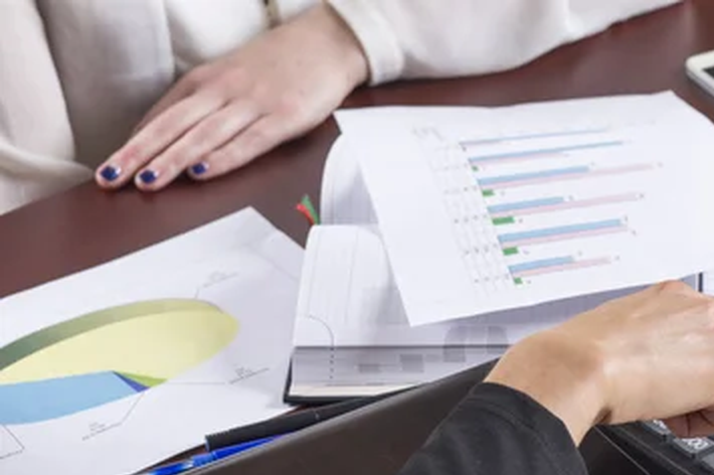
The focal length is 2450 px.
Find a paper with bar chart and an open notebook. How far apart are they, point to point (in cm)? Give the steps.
Paper with bar chart: pixel (552, 202), depth ~ 129.0 cm
Open notebook: pixel (375, 312), depth ~ 123.9 cm
Difference across the image ~ 10.7 cm
Depth difference = 129.0 - 123.9 = 5.1 cm
Total distance = sqrt(difference across the image**2 + depth difference**2) = sqrt(10.7**2 + 5.1**2) = 11.9 cm
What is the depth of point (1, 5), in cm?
141.2
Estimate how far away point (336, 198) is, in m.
1.322
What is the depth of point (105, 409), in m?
1.202
